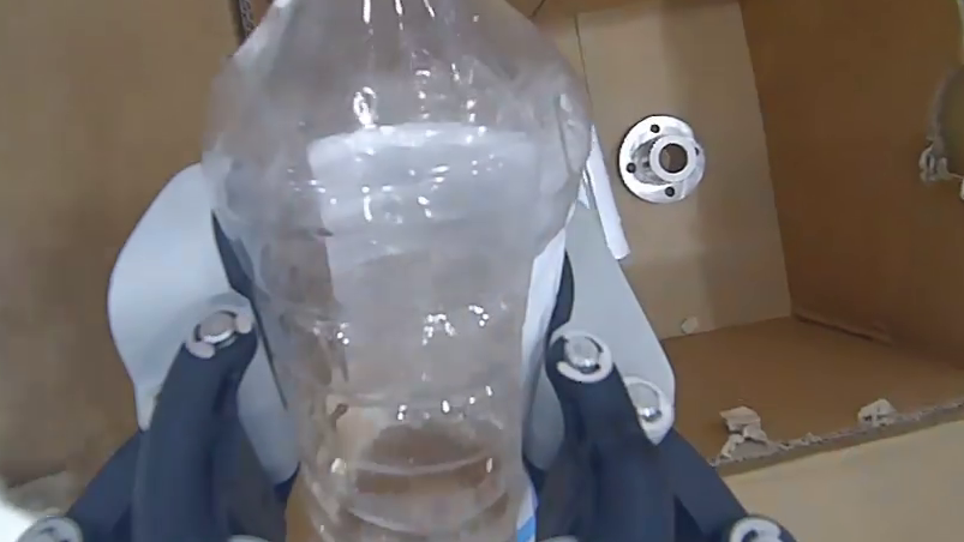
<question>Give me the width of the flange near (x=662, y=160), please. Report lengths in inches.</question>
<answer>2.3 inches</answer>
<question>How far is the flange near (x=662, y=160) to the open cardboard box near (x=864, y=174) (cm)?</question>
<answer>11.0 centimetres</answer>
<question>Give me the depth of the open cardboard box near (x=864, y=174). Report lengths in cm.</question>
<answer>29.8 centimetres</answer>
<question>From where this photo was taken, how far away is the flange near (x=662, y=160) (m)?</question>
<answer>0.373 metres</answer>
